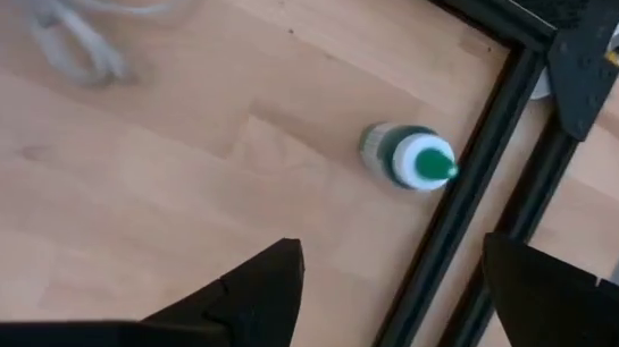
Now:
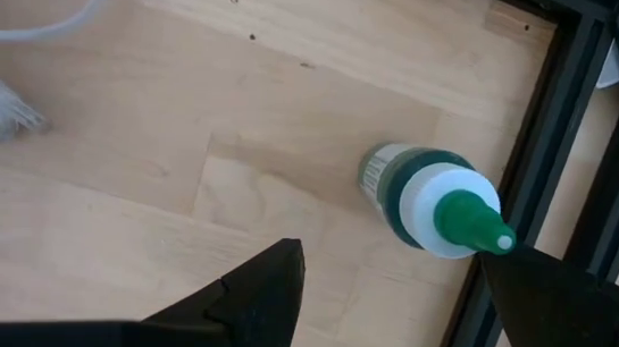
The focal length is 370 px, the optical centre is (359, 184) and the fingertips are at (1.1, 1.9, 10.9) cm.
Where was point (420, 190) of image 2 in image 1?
[408, 146]
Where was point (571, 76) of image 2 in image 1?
[515, 88]
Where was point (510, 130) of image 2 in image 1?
[470, 122]
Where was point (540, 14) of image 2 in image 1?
[499, 41]
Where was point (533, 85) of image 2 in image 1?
[489, 92]
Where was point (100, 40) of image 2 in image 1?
[178, 20]
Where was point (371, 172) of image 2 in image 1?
[371, 140]
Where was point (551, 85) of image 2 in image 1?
[500, 93]
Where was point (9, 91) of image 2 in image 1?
[109, 47]
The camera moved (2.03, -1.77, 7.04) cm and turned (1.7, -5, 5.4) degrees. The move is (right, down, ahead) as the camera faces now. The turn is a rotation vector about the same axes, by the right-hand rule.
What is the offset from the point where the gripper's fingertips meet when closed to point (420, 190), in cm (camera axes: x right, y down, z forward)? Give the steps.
Match in image 1: (408, 146)
Lens distortion: small
Without the rotation = (408, 146) rotated by (-1.7, 5, -5.4) degrees = (438, 151)
Shift in y = 151 - 190 = -39 px
Pixels from centre = 151 - 184 = -33 px
Depth = (focal length * move down - pixels from centre * move ahead) / shift = (370 * (-1.77) - (-33) * 7.04) / (-39) = (-654.9 - (-232.32)) / (-39) = -422.58 / (-39) = 10.8 cm
Right of the camera = (x - centre x) * depth / focal length = (420 - 359) * 10.8 / 370 = 1.8 cm
Down from the camera = (y - centre y) * depth / focal length = (190 - 184) * 10.8 / 370 = 0.2 cm
From the fingertips = (right, down, depth) - fingertips = (1.8, 0.2, 10.8) - (1.1, 1.9, 10.9) = (0.7, -1.7, -0.1) cm
Would the fingertips close on that exact spot? maybe
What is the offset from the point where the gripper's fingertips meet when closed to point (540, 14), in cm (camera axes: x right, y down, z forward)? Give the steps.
Match in image 1: (499, 41)
Lens distortion: small
Without the rotation = (499, 41) rotated by (-1.7, 5, -5.4) degrees = (521, 34)
Shift in y = 34 - 14 = 20 px
Pixels from centre = 34 - 184 = -150 px
Depth = (focal length * move down - pixels from centre * move ahead) / shift = (370 * (-1.77) - (-150) * 7.04) / 20 = (-654.9 - (-1056)) / 20 = 401.1 / 20 = 20.1 cm
Right of the camera ≈ 10.0 cm
Down from the camera ≈ -9.4 cm
From the fingertips = (right, down, depth) - fingertips = (10.0, -9.4, 20.1) - (1.1, 1.9, 10.9) = (8.9, -11.3, 9.2) cm
Would the fingertips close on that exact spot? no
